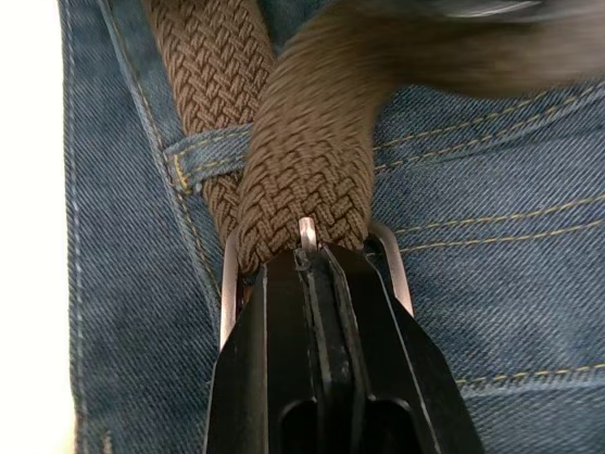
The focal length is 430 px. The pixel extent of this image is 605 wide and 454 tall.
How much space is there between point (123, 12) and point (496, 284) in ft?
0.493

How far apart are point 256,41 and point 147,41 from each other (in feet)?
0.148

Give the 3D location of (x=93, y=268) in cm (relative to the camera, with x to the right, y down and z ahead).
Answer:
(-6.0, 1.2, 12.0)

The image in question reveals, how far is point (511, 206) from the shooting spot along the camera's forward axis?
0.107 m

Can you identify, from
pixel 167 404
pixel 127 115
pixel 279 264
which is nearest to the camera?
pixel 279 264

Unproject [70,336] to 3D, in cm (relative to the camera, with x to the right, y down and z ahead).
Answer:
(-6.3, 3.0, 11.3)

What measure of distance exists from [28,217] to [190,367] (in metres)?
0.079

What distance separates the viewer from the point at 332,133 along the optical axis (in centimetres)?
9.7

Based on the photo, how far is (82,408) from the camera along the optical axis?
0.341 feet

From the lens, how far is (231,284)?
0.302 ft

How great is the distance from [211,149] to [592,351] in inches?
3.94

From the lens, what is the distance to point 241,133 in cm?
11.3

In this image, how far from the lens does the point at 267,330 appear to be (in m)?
0.063

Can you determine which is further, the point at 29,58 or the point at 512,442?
the point at 29,58

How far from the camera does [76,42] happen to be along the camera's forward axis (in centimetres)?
16.3

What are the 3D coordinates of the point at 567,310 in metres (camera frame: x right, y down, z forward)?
(0.058, 0.018, 0.095)

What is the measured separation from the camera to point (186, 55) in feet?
0.400

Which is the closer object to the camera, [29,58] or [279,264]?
[279,264]

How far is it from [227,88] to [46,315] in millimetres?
82

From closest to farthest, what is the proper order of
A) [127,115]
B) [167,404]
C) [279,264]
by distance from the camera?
[279,264] → [167,404] → [127,115]

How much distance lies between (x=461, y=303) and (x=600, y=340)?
0.093ft

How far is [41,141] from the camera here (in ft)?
0.481

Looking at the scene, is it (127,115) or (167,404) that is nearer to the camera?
(167,404)
